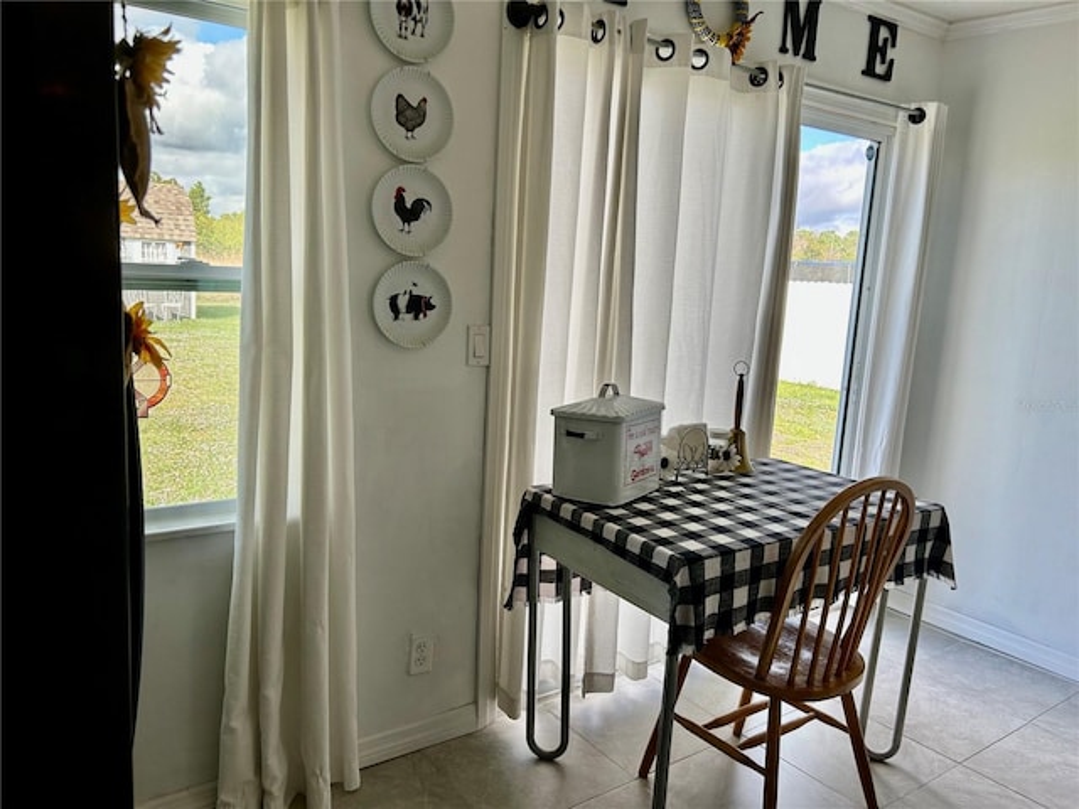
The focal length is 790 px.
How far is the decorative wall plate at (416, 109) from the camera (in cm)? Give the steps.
Edge pixels: (411, 66), (411, 163)
Physical span ~ 24.5 cm
Span in pixels = 163 - 66 = 97 px
Depth = focal length * physical span / span in pixels = 790 * 24.5 / 97 = 199.5 cm
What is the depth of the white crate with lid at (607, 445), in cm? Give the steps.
Edge pixels: (607, 383), (607, 506)
Physical span ~ 30.7 cm
Span in pixels = 506 - 383 = 123 px
Depth = focal length * physical span / span in pixels = 790 * 30.7 / 123 = 197.2 cm
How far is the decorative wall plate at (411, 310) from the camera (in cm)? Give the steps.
Edge pixels: (411, 260), (411, 349)
Physical span ~ 23.4 cm
Span in pixels = 349 - 260 = 89 px
Depth = focal length * physical span / span in pixels = 790 * 23.4 / 89 = 207.7 cm
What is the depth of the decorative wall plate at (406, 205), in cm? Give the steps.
Edge pixels: (411, 164), (411, 258)
Physical span ~ 24.1 cm
Span in pixels = 258 - 164 = 94 px
Depth = focal length * physical span / span in pixels = 790 * 24.1 / 94 = 202.5 cm
